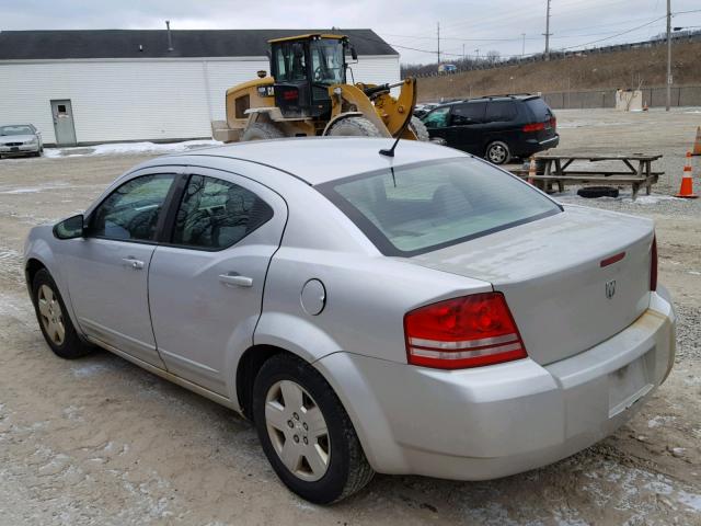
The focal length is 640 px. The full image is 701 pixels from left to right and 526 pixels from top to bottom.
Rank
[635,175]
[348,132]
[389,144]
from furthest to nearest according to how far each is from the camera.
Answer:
[348,132]
[635,175]
[389,144]

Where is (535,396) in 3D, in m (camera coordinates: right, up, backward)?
(0.68, -0.49, -2.37)

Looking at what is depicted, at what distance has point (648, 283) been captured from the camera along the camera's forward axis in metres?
3.14

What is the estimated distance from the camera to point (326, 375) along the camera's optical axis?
2664 mm

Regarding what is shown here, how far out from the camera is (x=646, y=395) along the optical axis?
9.37 ft

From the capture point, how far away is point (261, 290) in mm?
2959

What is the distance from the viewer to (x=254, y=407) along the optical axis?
313 cm

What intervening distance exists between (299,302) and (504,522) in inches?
50.8

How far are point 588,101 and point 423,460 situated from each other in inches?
2893

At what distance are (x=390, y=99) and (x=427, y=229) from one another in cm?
1221

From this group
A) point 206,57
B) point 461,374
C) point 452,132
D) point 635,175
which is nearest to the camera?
point 461,374

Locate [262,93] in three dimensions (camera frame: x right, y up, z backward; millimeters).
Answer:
(-2403, 4611, -17469)

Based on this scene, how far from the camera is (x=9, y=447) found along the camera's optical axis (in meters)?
3.62

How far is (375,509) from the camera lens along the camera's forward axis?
9.53 feet

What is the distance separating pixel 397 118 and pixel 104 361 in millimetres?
10694

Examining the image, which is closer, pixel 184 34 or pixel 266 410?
pixel 266 410

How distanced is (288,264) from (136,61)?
129 feet

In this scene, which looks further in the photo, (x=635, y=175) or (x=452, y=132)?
(x=452, y=132)

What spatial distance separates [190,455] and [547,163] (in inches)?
406

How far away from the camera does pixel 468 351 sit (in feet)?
7.95

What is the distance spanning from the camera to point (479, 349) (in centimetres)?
243

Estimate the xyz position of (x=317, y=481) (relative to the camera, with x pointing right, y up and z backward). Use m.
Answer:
(-0.15, -0.99, -2.89)

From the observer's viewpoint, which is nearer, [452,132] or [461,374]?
[461,374]
